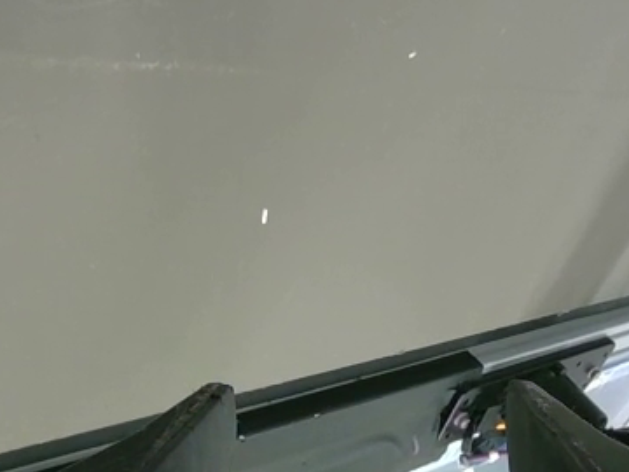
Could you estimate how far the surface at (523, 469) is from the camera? 125 mm
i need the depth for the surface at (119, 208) 260 mm
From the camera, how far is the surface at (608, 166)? 422 mm
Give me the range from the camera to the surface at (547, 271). 466 mm
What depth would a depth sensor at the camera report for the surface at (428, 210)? 355 mm
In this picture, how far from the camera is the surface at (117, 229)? 265 mm
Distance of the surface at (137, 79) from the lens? 233 mm
